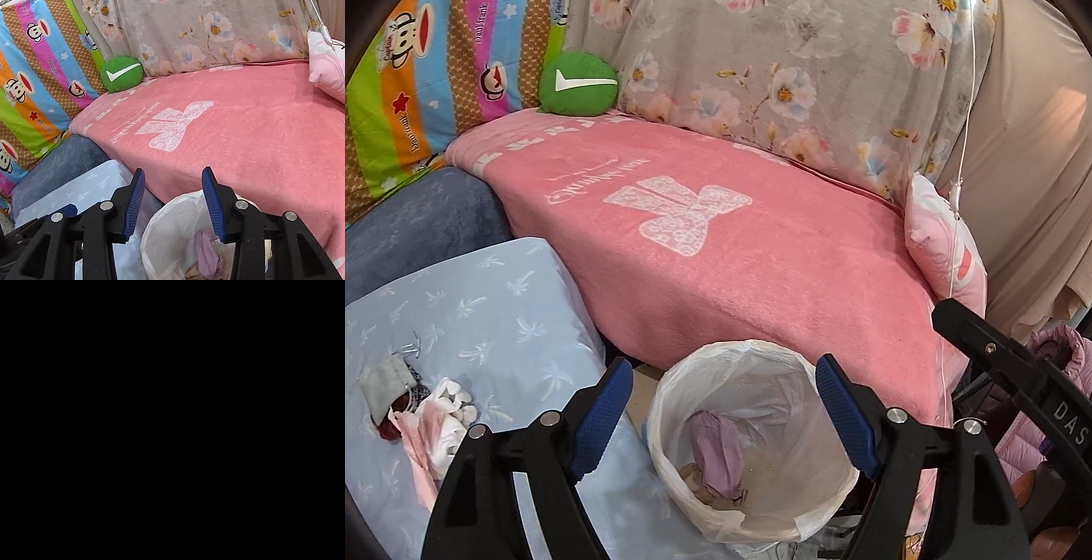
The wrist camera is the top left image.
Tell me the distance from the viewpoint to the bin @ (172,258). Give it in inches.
around 14 in
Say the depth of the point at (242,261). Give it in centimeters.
around 5 cm
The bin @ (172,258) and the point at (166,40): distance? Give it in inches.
around 43 in
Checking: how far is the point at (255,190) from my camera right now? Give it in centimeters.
around 30 cm
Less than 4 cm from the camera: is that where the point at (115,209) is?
nope
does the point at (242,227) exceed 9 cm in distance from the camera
nope
